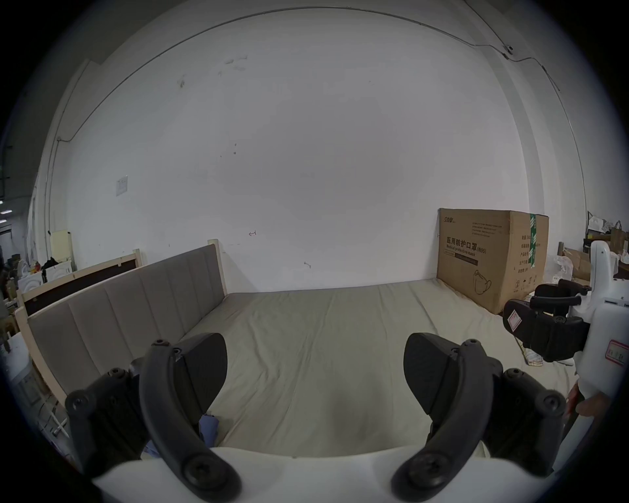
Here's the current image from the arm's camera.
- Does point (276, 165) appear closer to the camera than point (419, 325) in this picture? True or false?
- false
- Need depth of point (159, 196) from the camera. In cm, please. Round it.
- It's about 108 cm away.
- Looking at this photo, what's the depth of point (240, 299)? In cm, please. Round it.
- Around 108 cm.
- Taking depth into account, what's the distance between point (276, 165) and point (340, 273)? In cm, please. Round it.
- 78 cm
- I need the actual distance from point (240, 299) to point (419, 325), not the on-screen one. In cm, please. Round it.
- 100 cm
